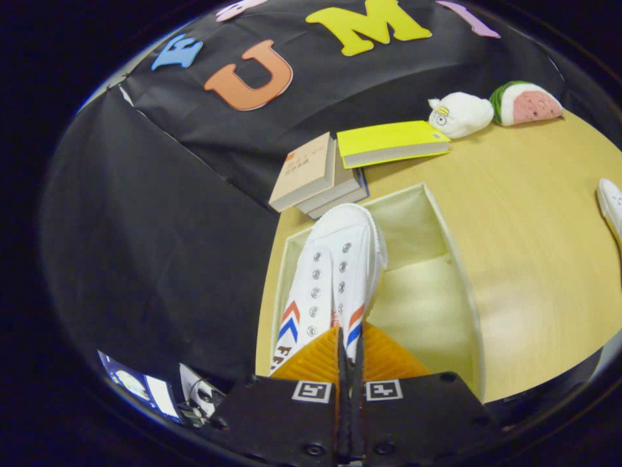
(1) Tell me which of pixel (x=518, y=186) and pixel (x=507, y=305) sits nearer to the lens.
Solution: pixel (x=507, y=305)
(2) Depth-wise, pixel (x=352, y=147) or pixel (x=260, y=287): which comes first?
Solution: pixel (x=352, y=147)
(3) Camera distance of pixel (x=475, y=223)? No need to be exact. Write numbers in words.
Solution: twenty-eight centimetres
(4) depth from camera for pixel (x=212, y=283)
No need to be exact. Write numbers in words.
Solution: seventy-five centimetres
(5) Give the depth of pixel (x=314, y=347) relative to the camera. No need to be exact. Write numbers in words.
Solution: eleven centimetres
